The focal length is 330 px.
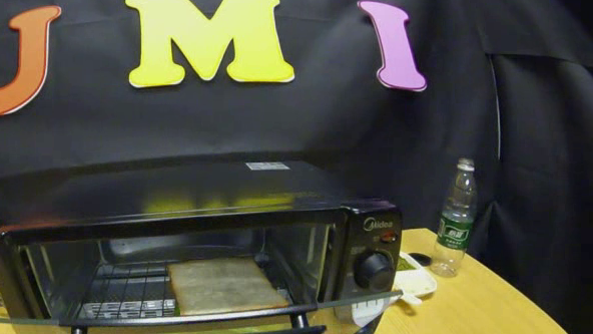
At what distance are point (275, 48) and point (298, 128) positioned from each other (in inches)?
8.00

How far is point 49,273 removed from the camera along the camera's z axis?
19.1 centimetres

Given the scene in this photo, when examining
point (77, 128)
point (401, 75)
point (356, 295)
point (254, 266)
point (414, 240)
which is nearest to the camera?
point (356, 295)

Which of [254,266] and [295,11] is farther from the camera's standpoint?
[295,11]

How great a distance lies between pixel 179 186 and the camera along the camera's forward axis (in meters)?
0.276

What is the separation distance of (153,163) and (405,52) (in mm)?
666

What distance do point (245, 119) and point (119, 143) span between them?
0.249m

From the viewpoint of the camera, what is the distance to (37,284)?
0.167 meters

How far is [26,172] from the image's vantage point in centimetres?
46.1

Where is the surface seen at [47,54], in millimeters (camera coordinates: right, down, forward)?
(-457, -304, 475)

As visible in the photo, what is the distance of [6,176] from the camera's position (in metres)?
0.442

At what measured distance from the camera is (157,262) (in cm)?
36.6

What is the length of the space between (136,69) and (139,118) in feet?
0.387

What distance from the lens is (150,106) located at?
0.560m

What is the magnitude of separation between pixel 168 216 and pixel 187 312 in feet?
0.327

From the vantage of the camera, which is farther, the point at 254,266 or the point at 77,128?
the point at 77,128

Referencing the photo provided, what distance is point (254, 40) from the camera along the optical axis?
63.8 centimetres

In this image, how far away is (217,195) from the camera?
0.248 m

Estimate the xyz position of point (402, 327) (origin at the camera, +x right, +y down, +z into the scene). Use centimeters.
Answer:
(14.6, 20.5, 33.7)

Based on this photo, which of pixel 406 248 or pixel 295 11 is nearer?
pixel 406 248

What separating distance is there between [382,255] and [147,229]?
176 mm

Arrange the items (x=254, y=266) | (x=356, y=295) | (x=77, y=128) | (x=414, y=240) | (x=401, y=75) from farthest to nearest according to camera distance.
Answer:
(x=401, y=75)
(x=414, y=240)
(x=77, y=128)
(x=254, y=266)
(x=356, y=295)

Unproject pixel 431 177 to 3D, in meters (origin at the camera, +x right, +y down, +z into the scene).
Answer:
(0.358, 0.008, 0.796)
